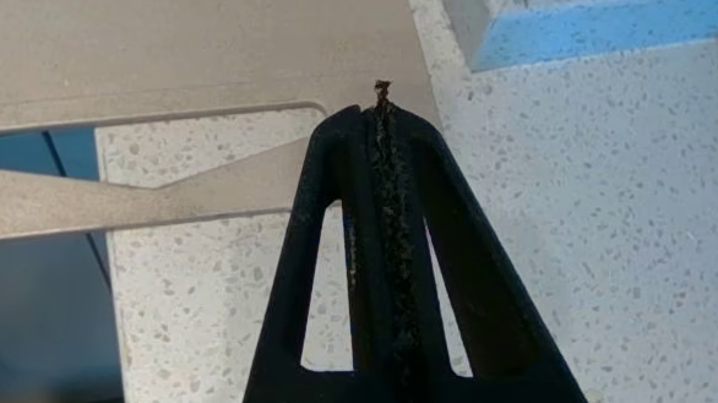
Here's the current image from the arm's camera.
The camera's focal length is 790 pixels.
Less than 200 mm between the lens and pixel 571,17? No
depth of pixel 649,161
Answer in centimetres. About 33.4 cm.
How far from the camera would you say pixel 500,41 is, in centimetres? Depth: 32.3 cm.
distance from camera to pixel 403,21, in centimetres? 34.1 cm from the camera.
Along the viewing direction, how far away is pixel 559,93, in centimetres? Around 34.2 cm.
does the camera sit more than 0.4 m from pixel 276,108 No
